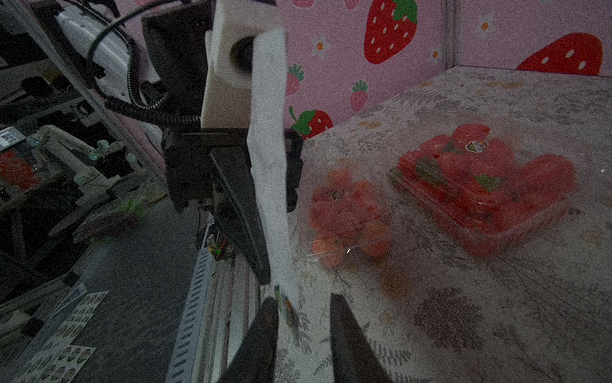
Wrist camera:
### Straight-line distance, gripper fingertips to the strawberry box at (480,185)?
26.0 cm

